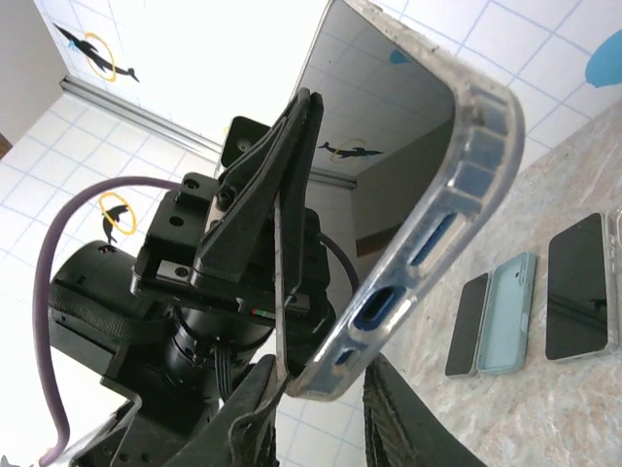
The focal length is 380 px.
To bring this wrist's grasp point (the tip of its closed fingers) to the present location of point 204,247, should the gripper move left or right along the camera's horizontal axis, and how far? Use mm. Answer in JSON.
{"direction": "left", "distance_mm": 47}

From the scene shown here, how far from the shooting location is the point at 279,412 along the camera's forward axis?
0.75 m

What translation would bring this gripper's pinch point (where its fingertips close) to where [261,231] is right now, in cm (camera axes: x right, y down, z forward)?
(-2.6, -3.6, 7.6)

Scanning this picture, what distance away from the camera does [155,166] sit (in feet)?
2.90

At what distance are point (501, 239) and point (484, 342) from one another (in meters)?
0.17

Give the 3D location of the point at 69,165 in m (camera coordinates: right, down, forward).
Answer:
(-0.550, -0.153, 0.844)

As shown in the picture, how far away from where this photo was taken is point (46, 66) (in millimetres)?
1646

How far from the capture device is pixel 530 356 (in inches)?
15.45

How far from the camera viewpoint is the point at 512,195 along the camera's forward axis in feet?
1.94

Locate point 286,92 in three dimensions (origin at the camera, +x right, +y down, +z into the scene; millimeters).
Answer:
(-51, -252, 678)

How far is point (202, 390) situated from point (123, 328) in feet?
0.19

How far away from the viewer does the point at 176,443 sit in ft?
0.71

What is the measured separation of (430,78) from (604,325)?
351mm

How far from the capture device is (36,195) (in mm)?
808

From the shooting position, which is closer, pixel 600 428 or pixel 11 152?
pixel 600 428

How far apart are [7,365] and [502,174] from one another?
0.91 m

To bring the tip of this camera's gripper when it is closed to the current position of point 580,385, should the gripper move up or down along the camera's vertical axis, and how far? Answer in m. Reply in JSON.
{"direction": "down", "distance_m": 0.094}

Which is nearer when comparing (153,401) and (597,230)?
(153,401)

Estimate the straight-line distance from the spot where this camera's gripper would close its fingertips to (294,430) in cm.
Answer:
74.1

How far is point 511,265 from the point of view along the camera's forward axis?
1.629 feet

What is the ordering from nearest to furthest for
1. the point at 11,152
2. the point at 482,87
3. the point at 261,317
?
the point at 482,87
the point at 261,317
the point at 11,152

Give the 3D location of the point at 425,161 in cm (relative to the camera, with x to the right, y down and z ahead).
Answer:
(1.7, -1.1, 5.9)

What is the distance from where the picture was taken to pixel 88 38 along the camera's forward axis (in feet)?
2.48

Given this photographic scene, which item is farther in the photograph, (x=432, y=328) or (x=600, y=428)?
(x=432, y=328)

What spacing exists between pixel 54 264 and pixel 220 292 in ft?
2.55

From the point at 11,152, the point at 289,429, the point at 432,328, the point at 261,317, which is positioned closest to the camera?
the point at 261,317

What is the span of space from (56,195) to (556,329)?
930 millimetres
